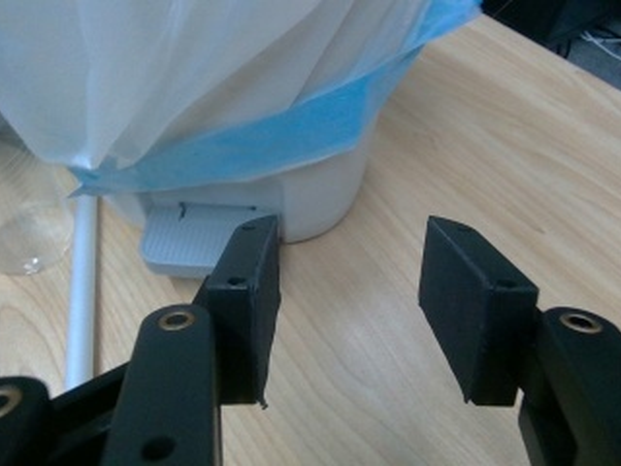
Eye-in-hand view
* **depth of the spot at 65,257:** 24 cm.
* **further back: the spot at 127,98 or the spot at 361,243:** The spot at 361,243.
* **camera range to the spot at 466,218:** 27 cm.
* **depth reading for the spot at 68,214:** 25 cm.
